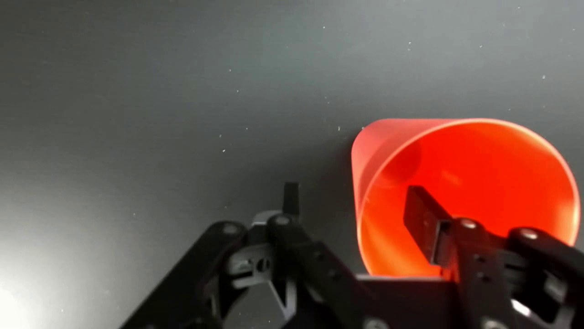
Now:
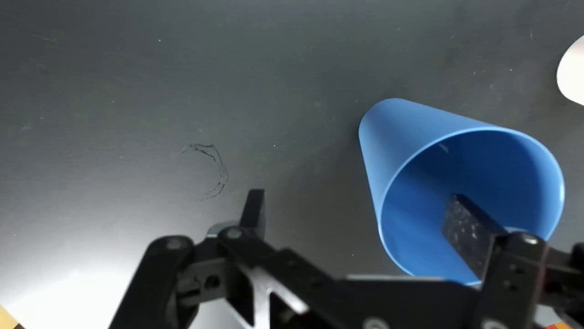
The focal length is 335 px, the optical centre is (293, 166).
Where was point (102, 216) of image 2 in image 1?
out of view
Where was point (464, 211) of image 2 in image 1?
on the gripper
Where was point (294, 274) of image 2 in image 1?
on the gripper
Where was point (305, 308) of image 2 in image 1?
on the gripper
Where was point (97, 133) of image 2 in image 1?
out of view
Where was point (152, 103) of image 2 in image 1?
out of view
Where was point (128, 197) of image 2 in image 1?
out of view
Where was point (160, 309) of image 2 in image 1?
on the gripper
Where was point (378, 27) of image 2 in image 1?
[167, 253]
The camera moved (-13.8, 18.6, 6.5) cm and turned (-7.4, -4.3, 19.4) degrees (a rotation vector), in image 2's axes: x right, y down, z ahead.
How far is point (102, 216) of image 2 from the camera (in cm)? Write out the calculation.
Match in image 1: out of view, so can't triangulate
Depth by eye ≈ 34.7 cm
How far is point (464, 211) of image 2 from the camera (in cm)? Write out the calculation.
Match in image 1: it moves with the camera, so can't triangulate
Depth by eye ≈ 14.2 cm
